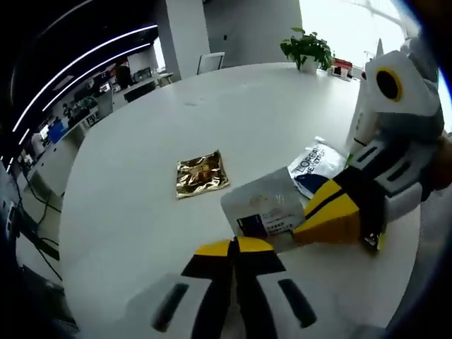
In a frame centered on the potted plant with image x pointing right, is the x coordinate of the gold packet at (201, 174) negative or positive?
Negative
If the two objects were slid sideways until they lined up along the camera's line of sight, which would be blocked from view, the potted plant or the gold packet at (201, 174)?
The potted plant
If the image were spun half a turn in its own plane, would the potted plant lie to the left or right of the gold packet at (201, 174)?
Left
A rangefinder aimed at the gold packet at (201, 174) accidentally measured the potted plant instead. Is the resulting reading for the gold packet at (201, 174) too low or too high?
Too high
